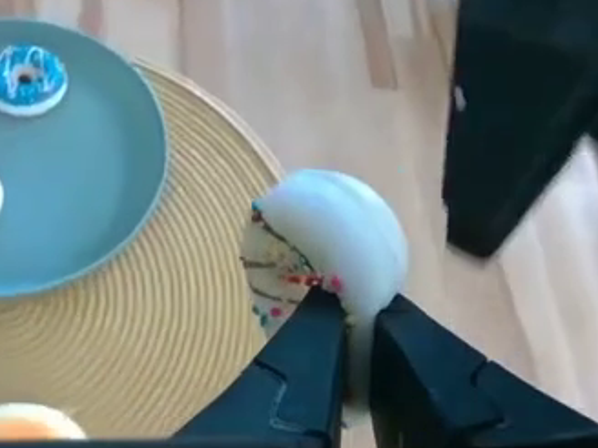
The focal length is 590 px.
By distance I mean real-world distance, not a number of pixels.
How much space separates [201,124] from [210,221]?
0.072 meters

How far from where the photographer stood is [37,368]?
0.324 meters

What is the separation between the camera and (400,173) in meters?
0.431

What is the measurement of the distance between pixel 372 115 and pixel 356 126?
0.71 inches

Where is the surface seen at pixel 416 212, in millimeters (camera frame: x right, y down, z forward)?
(84, -9, 422)

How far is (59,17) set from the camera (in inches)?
16.37

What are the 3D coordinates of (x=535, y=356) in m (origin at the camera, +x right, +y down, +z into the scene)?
(0.160, 0.089, 0.398)

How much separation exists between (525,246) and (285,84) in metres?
0.213

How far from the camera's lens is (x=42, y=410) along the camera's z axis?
0.977 feet

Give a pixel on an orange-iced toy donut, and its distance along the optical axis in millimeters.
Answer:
(325, 243), 102 millimeters

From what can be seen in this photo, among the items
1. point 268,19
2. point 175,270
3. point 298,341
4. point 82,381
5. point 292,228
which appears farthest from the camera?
point 268,19

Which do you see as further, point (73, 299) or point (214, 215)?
point (214, 215)

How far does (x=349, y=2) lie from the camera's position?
1.599 feet

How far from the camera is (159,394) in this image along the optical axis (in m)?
0.333

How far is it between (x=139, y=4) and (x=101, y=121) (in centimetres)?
10.9

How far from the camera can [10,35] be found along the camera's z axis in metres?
0.380

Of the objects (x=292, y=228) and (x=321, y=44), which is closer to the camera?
(x=292, y=228)

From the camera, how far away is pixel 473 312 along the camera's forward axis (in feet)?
1.316
